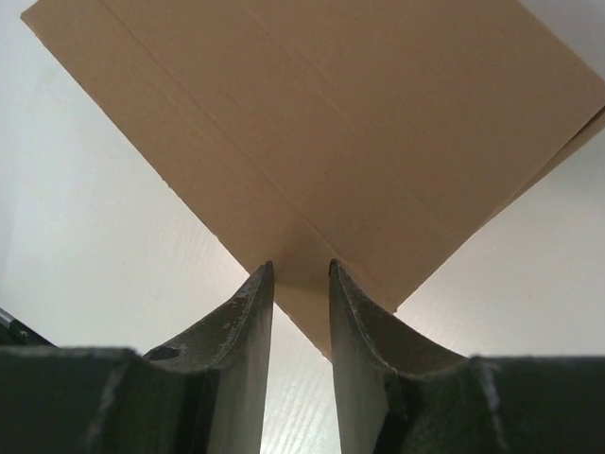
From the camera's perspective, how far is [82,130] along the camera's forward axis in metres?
0.310

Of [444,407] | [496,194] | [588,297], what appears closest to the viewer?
[444,407]

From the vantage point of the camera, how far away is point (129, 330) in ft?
1.101

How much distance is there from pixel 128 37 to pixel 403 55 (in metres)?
0.115

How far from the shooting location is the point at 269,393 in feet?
0.981

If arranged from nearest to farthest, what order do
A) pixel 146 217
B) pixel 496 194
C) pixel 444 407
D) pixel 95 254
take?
pixel 444 407 < pixel 496 194 < pixel 146 217 < pixel 95 254

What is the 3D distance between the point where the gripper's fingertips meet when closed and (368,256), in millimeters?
29

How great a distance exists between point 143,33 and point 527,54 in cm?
15.7

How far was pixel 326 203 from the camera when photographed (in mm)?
162

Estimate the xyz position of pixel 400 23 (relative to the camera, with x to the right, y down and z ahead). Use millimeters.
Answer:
(40, -84, 167)

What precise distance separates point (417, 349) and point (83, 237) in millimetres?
327

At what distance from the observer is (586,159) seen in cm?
20.1

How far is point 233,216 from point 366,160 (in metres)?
0.057

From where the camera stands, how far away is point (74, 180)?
1.063 ft

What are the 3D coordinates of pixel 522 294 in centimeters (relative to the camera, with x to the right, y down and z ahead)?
(12.2, 3.8, 22.5)

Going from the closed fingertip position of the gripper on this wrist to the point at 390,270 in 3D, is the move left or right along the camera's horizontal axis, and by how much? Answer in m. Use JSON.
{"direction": "right", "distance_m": 0.035}

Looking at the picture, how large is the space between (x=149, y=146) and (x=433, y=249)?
0.122 metres

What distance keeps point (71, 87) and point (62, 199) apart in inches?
3.52

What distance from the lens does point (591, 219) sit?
20.6 centimetres

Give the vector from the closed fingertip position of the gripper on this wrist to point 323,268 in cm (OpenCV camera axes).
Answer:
(0.9, -0.1, 1.2)

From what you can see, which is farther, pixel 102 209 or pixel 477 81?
pixel 102 209

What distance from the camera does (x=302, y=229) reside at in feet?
0.532

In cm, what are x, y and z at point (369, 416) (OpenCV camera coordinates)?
(1.0, 2.9, 6.2)

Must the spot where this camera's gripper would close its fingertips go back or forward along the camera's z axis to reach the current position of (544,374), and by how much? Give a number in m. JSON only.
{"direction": "back", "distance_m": 0.117}

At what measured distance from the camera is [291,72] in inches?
6.52

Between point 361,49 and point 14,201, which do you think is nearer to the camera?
point 361,49

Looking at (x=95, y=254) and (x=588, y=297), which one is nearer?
(x=588, y=297)
